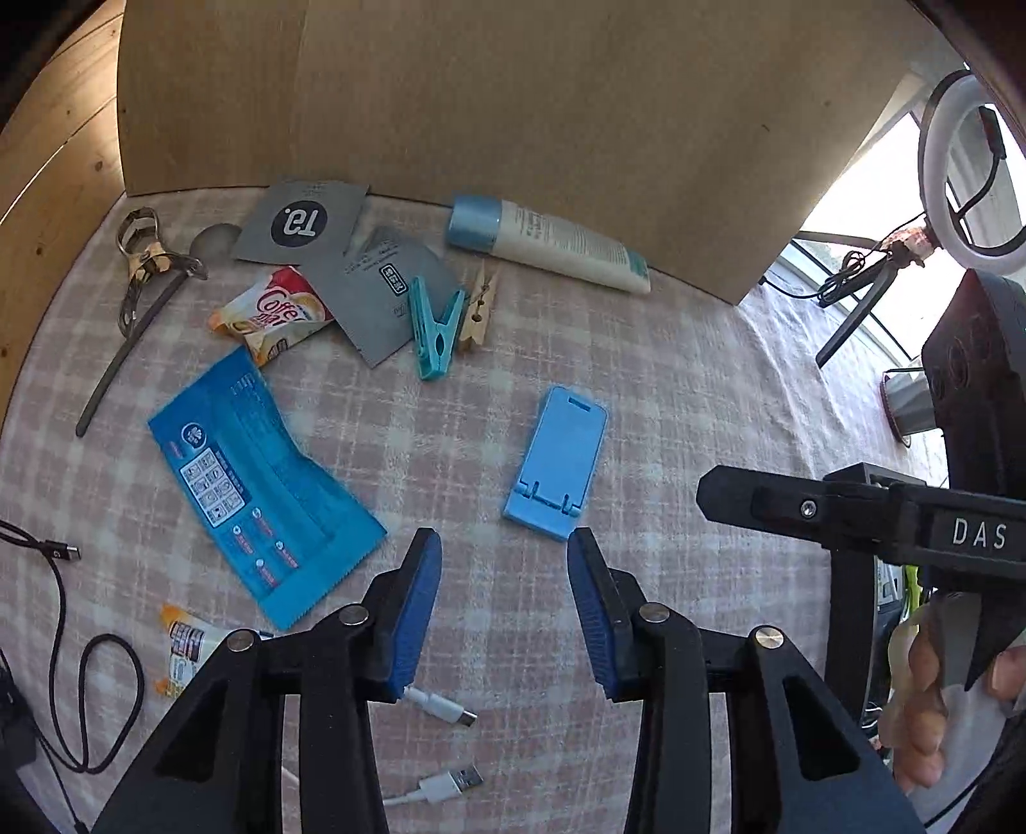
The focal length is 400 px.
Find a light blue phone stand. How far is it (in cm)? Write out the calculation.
Location: (557, 468)
Edges: (526, 451), (592, 475)
Span in the image = √((592 - 526)² + (475 - 451)²) = 70 px
Physical span ≈ 3.4 cm
Distance = focal length · physical span / span in the image = 400 · 3.4 / 70 = 19.4 cm
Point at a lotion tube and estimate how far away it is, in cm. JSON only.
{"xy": [551, 240], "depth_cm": 20.6}
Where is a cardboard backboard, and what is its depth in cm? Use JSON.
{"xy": [513, 95], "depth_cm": 15.6}
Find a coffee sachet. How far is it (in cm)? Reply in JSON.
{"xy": [276, 314], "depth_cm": 16.1}
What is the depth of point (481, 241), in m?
0.20
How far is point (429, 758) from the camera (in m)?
0.12
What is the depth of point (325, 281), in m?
0.17
